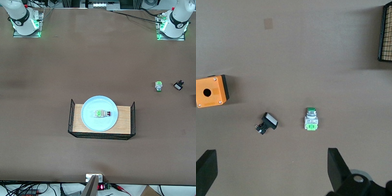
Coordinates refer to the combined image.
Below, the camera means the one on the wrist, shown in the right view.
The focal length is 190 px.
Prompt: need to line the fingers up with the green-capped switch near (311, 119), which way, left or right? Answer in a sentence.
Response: The side of the gripper that the green-capped switch near (311, 119) is on is the right.

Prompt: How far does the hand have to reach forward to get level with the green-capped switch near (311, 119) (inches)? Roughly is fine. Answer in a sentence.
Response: Looking down the gripper's axis, the fingertips are behind the green-capped switch near (311, 119) by 15 inches.

